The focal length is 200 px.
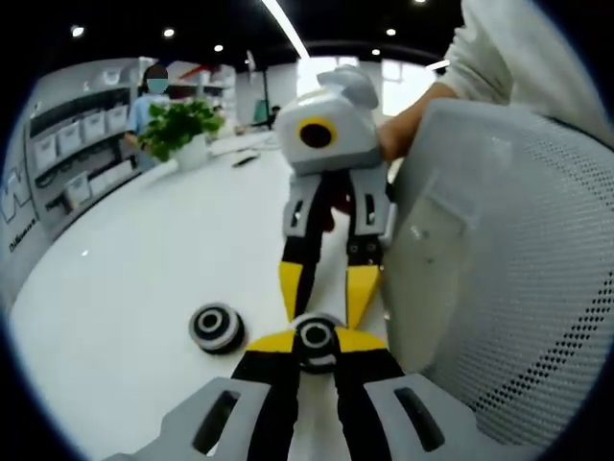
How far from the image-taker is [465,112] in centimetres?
13.1

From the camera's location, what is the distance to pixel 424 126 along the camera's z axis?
190mm

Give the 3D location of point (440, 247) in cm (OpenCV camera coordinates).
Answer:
(11.9, 1.1, 16.2)

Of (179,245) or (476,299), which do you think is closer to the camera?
(476,299)

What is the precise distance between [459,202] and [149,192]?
76.6cm

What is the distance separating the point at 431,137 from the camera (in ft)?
0.61

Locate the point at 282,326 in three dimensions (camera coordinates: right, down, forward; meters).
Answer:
(-0.023, 0.071, 0.148)

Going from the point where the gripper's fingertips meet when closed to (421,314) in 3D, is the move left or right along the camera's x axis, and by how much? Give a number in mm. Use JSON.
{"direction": "right", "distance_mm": 91}

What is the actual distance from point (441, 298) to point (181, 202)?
0.48 metres

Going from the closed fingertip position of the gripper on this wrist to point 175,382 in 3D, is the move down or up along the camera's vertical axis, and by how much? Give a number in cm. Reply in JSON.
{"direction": "down", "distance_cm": 5.2}

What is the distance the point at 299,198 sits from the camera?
17.4 centimetres

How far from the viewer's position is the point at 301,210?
16.9 cm

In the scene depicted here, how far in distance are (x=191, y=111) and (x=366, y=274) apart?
783mm

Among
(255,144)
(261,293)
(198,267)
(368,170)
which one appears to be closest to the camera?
(368,170)

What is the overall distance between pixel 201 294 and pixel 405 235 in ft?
0.74

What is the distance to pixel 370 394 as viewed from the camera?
0.160 ft

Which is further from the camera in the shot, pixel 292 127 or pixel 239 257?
pixel 239 257

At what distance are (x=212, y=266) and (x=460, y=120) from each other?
30.9 cm

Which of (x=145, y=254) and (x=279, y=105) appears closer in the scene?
(x=145, y=254)

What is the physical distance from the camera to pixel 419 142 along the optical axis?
0.20 m

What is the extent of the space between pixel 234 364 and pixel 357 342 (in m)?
0.09

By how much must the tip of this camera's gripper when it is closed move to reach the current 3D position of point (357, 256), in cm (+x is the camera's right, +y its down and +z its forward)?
(2.7, -4.4, 2.0)

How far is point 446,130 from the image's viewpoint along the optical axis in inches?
6.38

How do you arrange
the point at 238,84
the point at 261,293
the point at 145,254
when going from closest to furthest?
the point at 261,293 < the point at 145,254 < the point at 238,84

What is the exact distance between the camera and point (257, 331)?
0.14 meters

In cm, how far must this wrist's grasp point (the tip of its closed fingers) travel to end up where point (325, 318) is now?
1.8

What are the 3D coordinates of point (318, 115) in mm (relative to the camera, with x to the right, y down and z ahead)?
(4, -79, 118)
